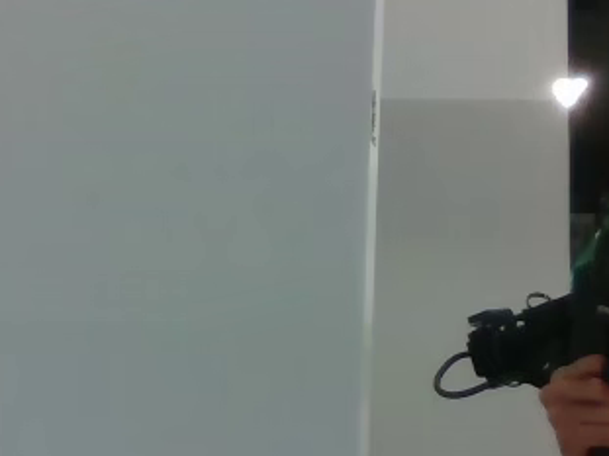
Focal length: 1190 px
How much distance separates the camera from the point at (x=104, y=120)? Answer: Looks like 97.7 cm.
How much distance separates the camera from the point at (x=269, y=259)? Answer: Looks like 93.3 cm.
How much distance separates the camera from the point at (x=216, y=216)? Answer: Looks like 94.5 cm.
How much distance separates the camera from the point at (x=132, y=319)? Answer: Looks like 91.8 cm.
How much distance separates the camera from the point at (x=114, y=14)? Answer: Looks like 101.0 cm.
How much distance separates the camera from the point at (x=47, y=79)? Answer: Looks like 99.2 cm.
